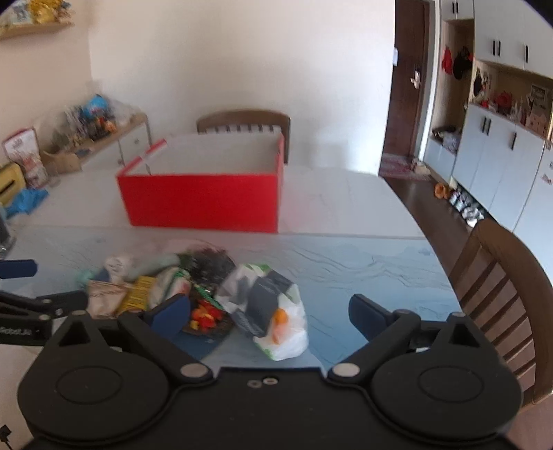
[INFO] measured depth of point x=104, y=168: 91.6 centimeters
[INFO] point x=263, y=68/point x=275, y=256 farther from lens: Point x=263, y=68
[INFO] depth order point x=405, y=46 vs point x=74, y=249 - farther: Point x=405, y=46
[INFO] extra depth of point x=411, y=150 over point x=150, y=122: 158.9 centimeters
